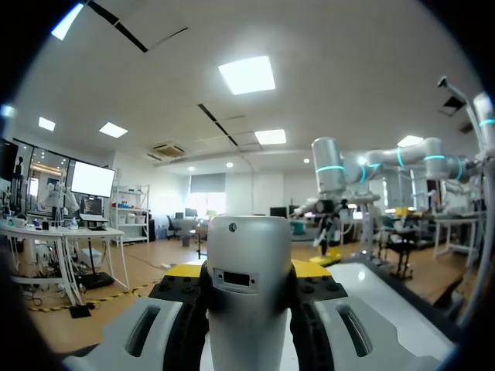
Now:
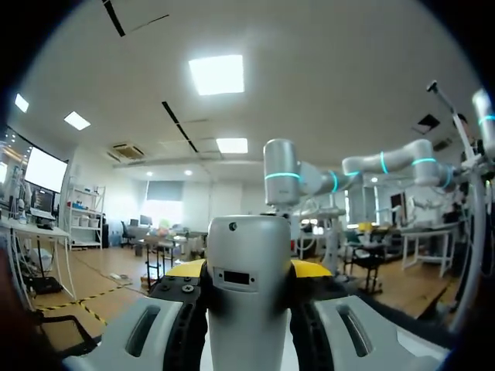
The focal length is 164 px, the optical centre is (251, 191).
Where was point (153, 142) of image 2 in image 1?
[193, 140]
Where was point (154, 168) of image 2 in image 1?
[195, 163]
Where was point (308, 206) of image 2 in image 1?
[345, 193]
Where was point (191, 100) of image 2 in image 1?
[226, 100]
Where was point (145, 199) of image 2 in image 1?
[189, 192]
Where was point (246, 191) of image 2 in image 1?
[287, 179]
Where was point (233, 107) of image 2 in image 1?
[268, 102]
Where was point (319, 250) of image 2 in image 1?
[357, 234]
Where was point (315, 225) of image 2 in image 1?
[355, 209]
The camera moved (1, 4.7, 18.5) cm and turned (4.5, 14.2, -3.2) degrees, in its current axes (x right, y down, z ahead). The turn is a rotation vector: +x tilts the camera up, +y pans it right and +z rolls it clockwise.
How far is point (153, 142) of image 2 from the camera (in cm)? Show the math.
Match in image 1: (193, 140)
Lens distortion: too large to triangulate
Depth by eye ~ 295.7 cm
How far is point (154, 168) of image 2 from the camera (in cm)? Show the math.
Match in image 1: (195, 163)
Lens distortion: too large to triangulate
Depth by eye ~ 409.6 cm
